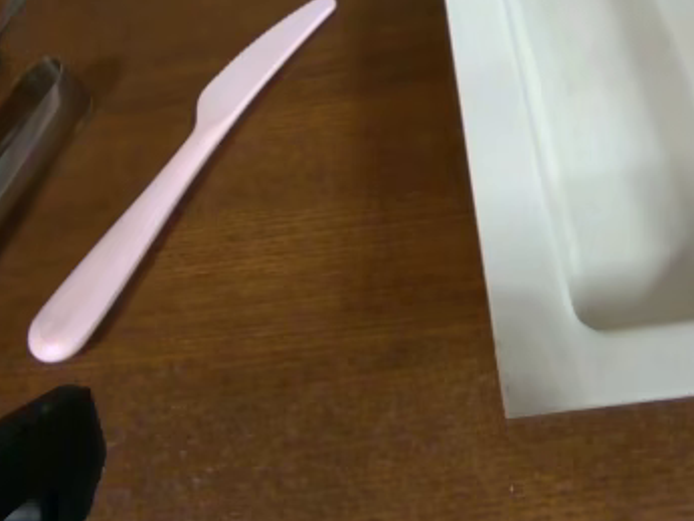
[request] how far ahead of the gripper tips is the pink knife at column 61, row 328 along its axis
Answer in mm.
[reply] 101 millimeters
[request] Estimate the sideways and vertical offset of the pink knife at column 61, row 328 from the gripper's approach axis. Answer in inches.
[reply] left by 4.6 inches and down by 2.5 inches
